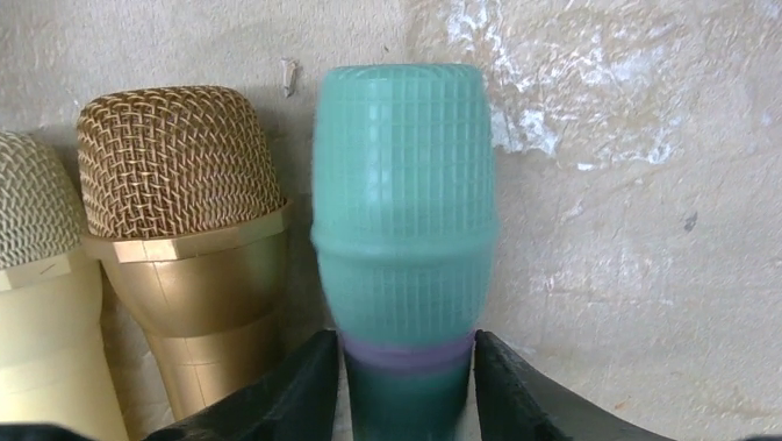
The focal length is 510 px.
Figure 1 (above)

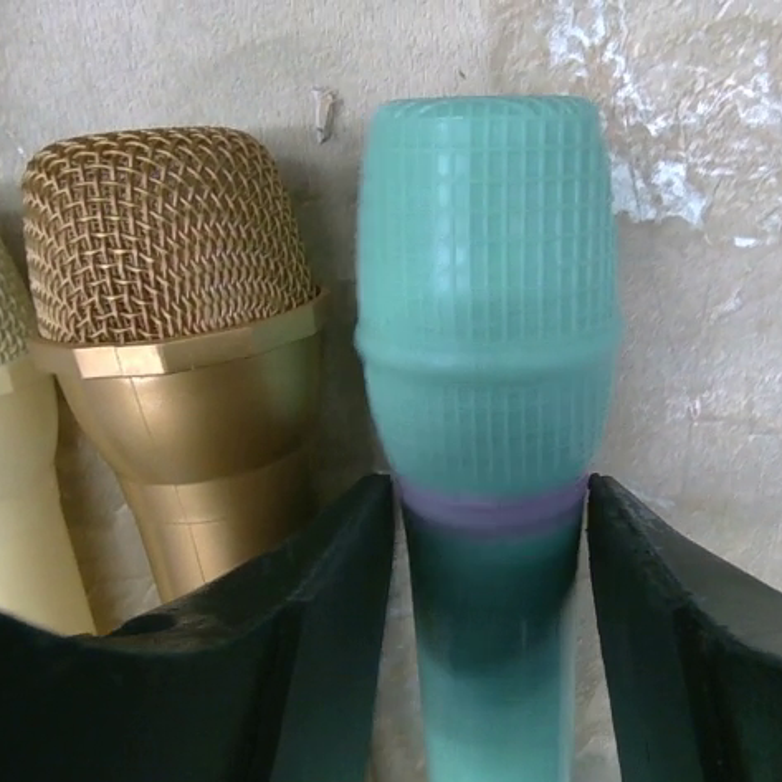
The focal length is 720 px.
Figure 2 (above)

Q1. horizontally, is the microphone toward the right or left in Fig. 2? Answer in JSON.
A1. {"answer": "left"}

